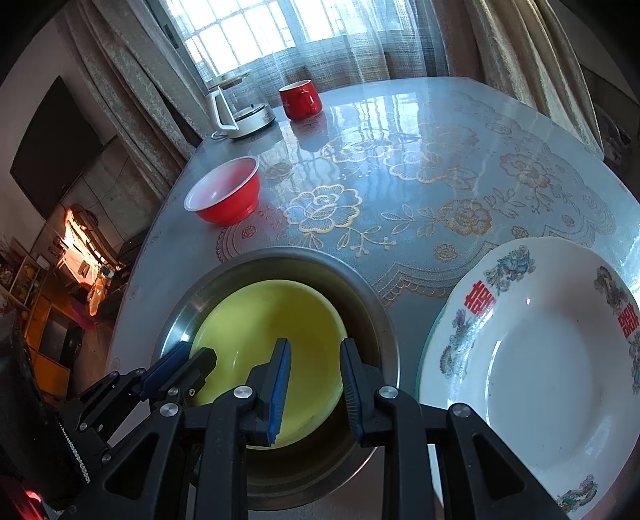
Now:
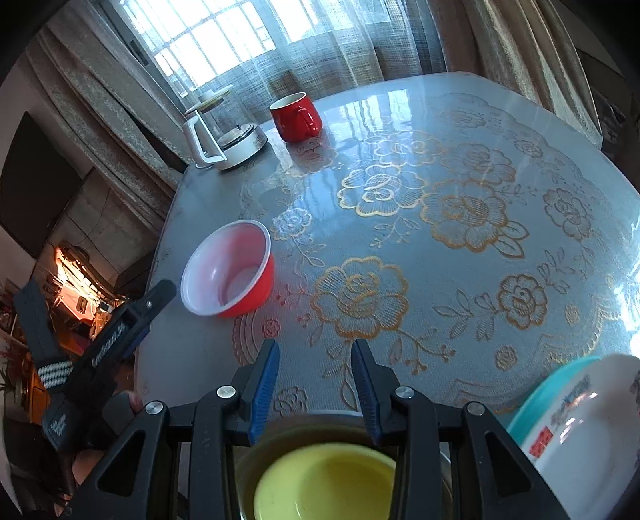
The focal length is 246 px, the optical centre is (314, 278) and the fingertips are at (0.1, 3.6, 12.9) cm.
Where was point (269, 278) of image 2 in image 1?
[253, 192]
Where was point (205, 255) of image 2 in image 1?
[208, 181]
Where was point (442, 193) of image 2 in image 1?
[405, 149]
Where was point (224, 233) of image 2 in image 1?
[225, 166]
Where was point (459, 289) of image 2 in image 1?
[405, 204]
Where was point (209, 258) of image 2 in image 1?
[210, 184]
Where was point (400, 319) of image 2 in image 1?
[351, 220]
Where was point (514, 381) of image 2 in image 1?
[454, 270]
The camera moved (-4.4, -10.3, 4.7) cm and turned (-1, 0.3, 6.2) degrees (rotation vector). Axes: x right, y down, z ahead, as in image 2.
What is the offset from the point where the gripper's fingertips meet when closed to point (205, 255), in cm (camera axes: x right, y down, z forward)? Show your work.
Same point in image 1: (208, 181)
Lens distortion: too large to triangulate
Depth: about 27.0 cm
Right of the camera: about -12.8 cm
Down from the camera: about -2.8 cm
From the fingertips = (right, down, depth) - fingertips = (-12.8, -2.8, 27.0) - (0.1, 3.6, 12.9) = (-12.9, -6.4, 14.1) cm
If I closed now, would that point be between the fingertips? no
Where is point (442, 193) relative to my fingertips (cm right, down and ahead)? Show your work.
Same point in image 1: (405, 149)
Lens distortion: too large to triangulate
Depth: about 25.4 cm
Right of the camera: about 15.3 cm
Down from the camera: about -10.3 cm
From the fingertips = (right, down, depth) - fingertips = (15.3, -10.3, 25.4) - (0.1, 3.6, 12.9) = (15.2, -13.9, 12.5) cm
If I closed now, would that point be between the fingertips? no
